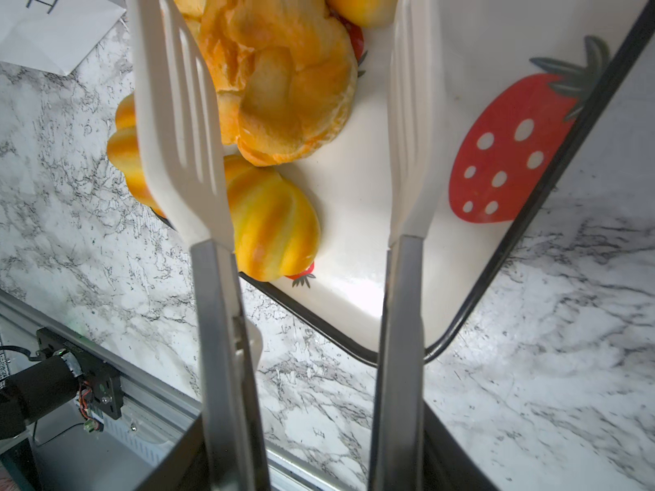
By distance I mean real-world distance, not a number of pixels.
Prompt: Determine the distance from the spot at (84, 424) to the spot at (608, 361).
Response: Just about 0.592 metres.

Prompt: Determine the distance from the spot at (188, 334) to the spot at (3, 363).
Response: Just about 0.599 metres.

Prompt: Determine the distance from the spot at (36, 35) to the spot at (468, 228).
Response: Just about 0.341 metres.

